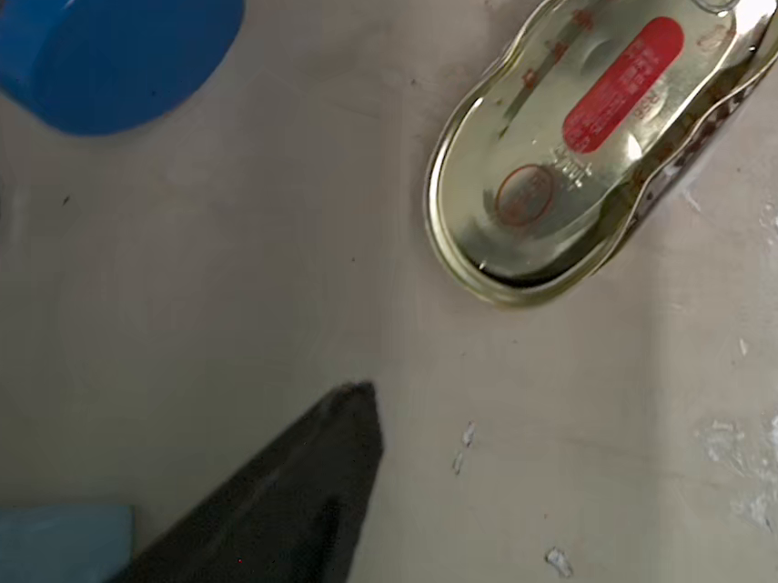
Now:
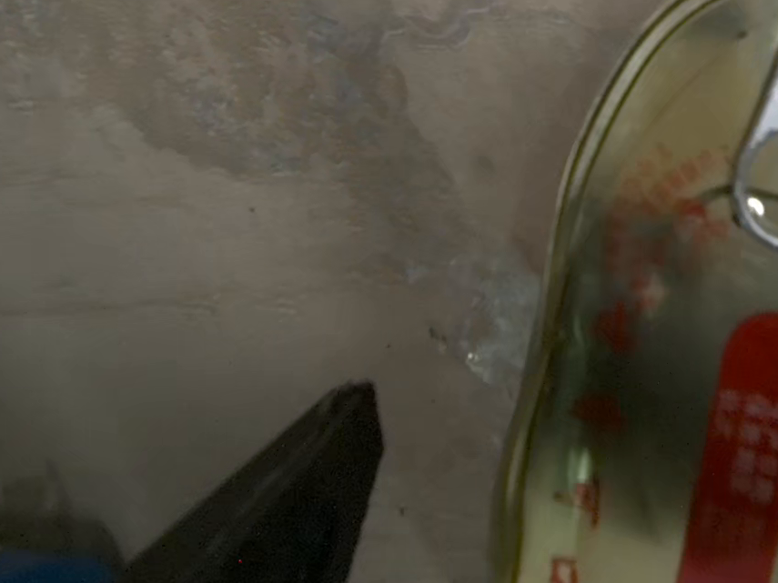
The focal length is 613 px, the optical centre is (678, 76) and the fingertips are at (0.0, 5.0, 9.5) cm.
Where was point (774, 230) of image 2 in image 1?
out of view
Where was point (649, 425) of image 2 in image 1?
[601, 35]
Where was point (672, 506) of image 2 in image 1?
[593, 72]
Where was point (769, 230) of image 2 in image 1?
out of view
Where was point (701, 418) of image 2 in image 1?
[623, 45]
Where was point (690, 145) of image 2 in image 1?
out of view
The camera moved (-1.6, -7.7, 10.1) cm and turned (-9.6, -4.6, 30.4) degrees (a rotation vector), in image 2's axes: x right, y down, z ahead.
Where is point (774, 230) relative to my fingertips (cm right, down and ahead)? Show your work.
Match in image 1: out of view, so can't triangulate
Depth ~ 8.2 cm
Right of the camera ~ 1.3 cm
Down from the camera ~ 1.9 cm
Offset = (right, down, depth) - fingertips = (1.3, 1.9, 8.2) - (0.0, 5.0, 9.5) = (1.3, -3.1, -1.3) cm
If I closed now, would that point be between the fingertips? no
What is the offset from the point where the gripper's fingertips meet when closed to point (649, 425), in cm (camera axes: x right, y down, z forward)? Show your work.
Match in image 1: (601, 35)
Lens distortion: small
Corrected for the turn = (601, 35) rotated by (9.6, 4.6, -30.4) degrees = (610, -32)
Parallax in y = -32 - 425 = -457 px
Pixels from centre = -32 - 76 = -108 px
Depth = (focal length * move down - pixels from centre * move ahead) / parallax = (613 * (-7.7) - (-108) * 10.1) / (-457) = (-4720.1 - (-1090.8)) / (-457) = -3629.3 / (-457) = 7.9 cm
Right of the camera ~ -0.4 cm
Down from the camera ~ 4.3 cm
Offset = (right, down, depth) - fingertips = (-0.4, 4.3, 7.9) - (0.0, 5.0, 9.5) = (-0.4, -0.7, -1.6) cm
If I closed now, would that point be between the fingertips? maybe
